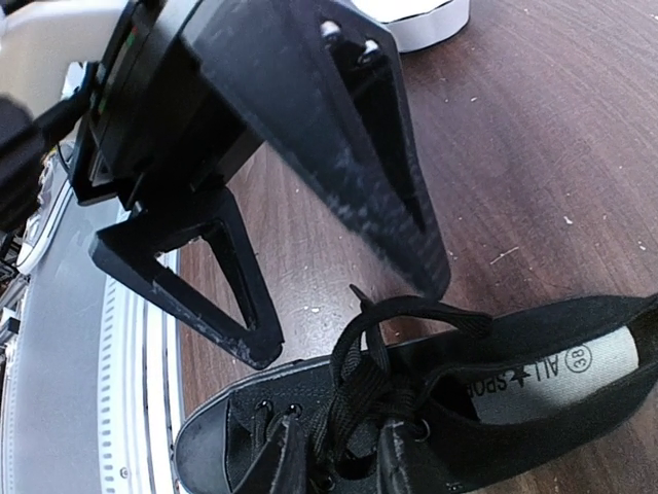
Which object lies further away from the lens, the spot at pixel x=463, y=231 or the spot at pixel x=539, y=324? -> the spot at pixel x=463, y=231
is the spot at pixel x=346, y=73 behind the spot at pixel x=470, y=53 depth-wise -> no
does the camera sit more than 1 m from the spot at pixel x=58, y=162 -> no
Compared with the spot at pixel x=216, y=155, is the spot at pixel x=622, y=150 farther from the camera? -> yes
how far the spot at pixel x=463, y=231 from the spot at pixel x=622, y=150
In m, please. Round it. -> 0.12 m
